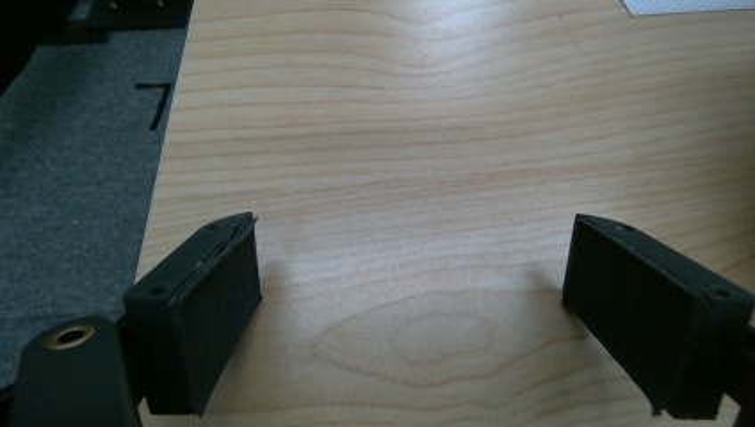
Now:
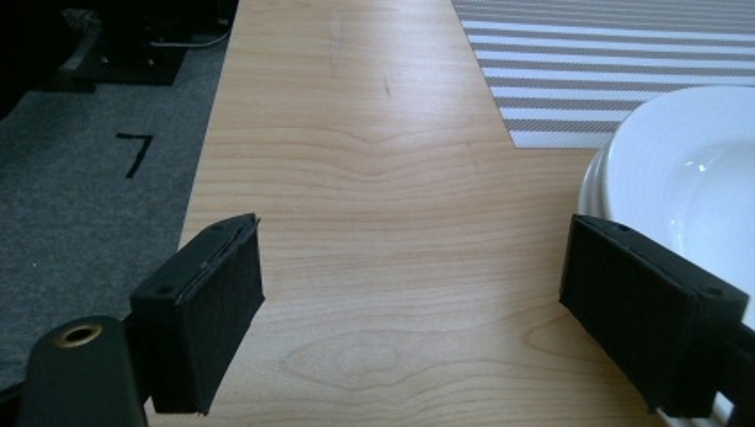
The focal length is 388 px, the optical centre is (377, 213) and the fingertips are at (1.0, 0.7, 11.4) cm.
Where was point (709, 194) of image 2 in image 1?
out of view
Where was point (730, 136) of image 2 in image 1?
out of view
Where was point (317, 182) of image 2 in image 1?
[347, 81]
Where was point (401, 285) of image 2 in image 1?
[484, 221]
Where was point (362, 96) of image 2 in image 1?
out of view
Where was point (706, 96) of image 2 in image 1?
out of view
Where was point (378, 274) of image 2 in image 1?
[448, 207]
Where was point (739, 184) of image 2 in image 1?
out of view
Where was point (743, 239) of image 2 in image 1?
out of view
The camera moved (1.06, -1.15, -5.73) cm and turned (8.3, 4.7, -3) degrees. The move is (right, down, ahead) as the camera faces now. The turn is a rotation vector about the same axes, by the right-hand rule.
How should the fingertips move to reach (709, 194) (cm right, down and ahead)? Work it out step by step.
Match in image 1: out of view, so can't triangulate
Depth by eye ≈ 17.9 cm
Right of the camera ≈ 15.5 cm
Down from the camera ≈ -0.9 cm
Offset = (right, down, depth) - fingertips = (15.5, -0.9, 17.9) - (1.0, 0.7, 11.4) = (14.5, -1.6, 6.5) cm
Between the fingers? no
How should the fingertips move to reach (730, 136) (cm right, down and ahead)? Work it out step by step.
Match in image 1: out of view, so can't triangulate
Depth by eye ≈ 17.8 cm
Right of the camera ≈ 16.4 cm
Down from the camera ≈ -3.6 cm
Offset = (right, down, depth) - fingertips = (16.4, -3.6, 17.8) - (1.0, 0.7, 11.4) = (15.4, -4.3, 6.4) cm
Between the fingers? no
